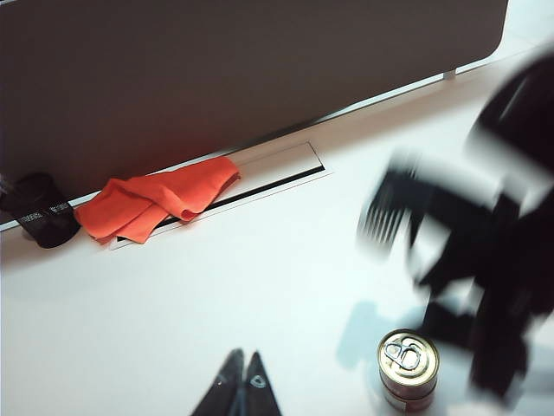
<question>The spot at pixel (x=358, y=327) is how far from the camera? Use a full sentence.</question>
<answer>The depth of the spot at pixel (x=358, y=327) is 0.469m.</answer>
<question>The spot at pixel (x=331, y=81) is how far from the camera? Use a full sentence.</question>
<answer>The depth of the spot at pixel (x=331, y=81) is 0.709m.</answer>
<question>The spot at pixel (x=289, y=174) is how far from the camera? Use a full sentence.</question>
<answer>The depth of the spot at pixel (x=289, y=174) is 0.694m.</answer>
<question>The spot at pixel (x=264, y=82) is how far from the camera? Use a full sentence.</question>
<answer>The depth of the spot at pixel (x=264, y=82) is 0.672m.</answer>
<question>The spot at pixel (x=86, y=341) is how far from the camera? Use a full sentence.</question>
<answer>The depth of the spot at pixel (x=86, y=341) is 0.538m.</answer>
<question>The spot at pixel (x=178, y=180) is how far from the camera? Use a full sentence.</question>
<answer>The depth of the spot at pixel (x=178, y=180) is 0.721m.</answer>
